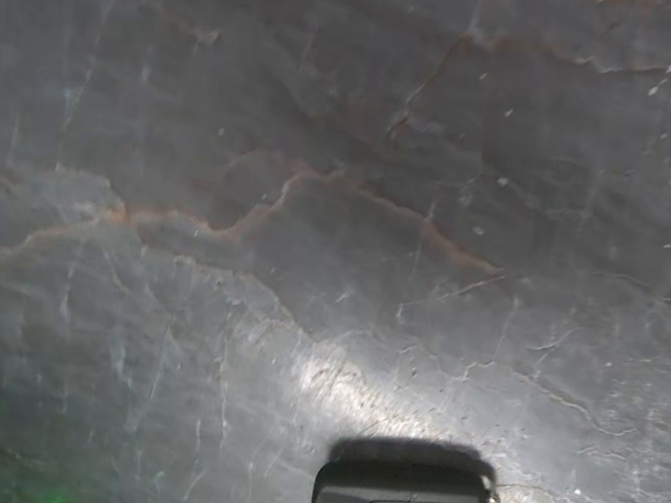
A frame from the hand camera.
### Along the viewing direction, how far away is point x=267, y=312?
Roughly 186 millimetres from the viewpoint.

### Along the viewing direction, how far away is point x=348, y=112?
Roughly 175 millimetres from the viewpoint.

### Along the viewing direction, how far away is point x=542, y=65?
Roughly 158 millimetres from the viewpoint.

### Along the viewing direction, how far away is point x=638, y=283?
Roughly 154 millimetres from the viewpoint.

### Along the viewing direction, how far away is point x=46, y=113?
Roughly 199 millimetres from the viewpoint.

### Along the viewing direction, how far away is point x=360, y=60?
Roughly 173 millimetres from the viewpoint.

